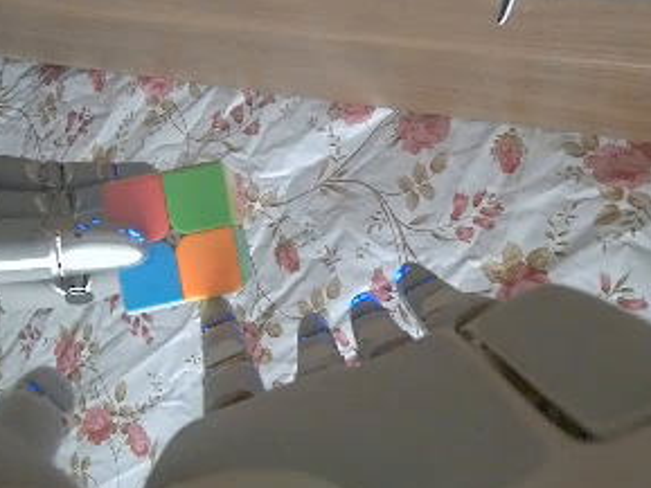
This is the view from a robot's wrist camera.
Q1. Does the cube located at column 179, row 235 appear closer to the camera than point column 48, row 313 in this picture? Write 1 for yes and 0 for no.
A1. 1

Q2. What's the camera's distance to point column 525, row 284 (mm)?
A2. Roughly 534 millimetres from the viewpoint.

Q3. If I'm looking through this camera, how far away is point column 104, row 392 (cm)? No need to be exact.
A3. Around 68 centimetres.

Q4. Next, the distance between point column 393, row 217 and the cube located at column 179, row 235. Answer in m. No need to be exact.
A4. Around 0.42 metres.

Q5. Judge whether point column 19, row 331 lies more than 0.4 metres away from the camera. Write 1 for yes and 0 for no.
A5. 1

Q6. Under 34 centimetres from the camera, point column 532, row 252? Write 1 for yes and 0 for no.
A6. 0

